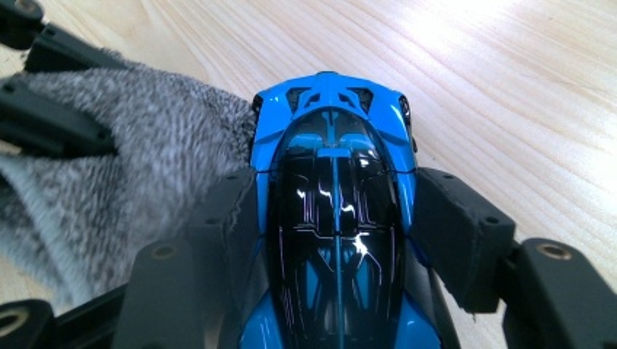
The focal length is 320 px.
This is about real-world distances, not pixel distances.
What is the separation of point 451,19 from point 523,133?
0.301 feet

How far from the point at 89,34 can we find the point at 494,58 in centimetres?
25.1

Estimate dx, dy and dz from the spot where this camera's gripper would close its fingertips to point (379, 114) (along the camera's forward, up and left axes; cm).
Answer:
(1.9, 3.1, -2.1)

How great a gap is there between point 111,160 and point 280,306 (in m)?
0.075

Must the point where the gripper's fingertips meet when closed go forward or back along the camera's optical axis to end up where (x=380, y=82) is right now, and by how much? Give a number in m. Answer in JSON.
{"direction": "forward", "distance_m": 0.060}

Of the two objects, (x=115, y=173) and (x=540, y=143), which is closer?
(x=115, y=173)

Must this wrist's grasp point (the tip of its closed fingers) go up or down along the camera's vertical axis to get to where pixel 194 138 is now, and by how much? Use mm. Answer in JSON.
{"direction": "up", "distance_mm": 19}

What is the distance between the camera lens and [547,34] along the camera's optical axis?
0.188 m

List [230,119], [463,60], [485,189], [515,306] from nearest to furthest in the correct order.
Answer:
[515,306] < [230,119] < [485,189] < [463,60]

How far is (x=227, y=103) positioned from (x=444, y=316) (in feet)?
0.327

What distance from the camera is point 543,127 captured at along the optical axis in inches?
6.02

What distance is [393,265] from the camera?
86 millimetres

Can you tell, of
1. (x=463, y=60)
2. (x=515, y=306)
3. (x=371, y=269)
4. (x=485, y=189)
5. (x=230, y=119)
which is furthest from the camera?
(x=463, y=60)

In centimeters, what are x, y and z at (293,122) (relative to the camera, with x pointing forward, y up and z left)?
(13.0, 2.1, 0.6)

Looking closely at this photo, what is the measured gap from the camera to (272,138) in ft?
0.370

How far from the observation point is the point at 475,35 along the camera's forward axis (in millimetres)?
190

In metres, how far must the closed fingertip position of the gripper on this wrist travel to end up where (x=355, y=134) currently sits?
0.026

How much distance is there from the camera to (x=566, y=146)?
0.147 metres

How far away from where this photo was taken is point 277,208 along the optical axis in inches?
3.52

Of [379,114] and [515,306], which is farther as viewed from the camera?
[379,114]

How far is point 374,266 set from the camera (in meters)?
0.090

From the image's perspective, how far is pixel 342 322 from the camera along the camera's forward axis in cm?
7.3

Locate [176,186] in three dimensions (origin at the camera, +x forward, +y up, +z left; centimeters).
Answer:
(10.0, -0.4, 4.2)

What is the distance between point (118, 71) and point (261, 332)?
4.08 inches

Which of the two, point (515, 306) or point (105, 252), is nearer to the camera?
point (515, 306)

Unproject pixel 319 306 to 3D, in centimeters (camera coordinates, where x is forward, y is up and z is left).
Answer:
(7.5, -3.2, -0.3)

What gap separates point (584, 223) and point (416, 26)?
0.138 m
